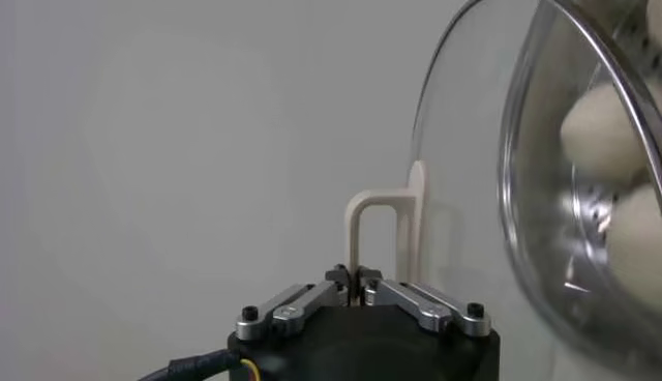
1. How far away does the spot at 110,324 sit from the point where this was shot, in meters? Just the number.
0.598
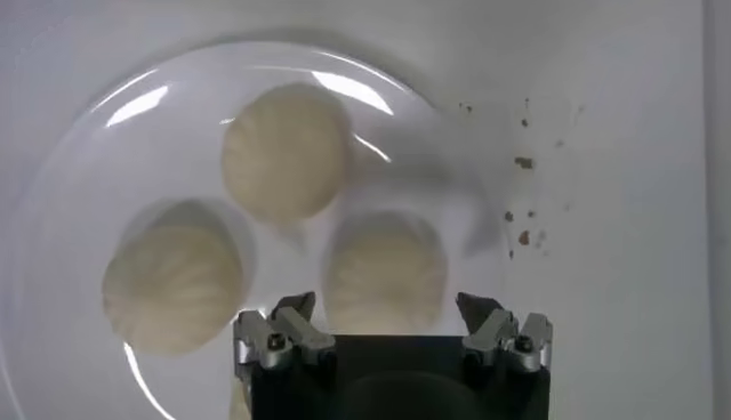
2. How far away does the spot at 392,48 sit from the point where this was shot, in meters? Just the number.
0.263
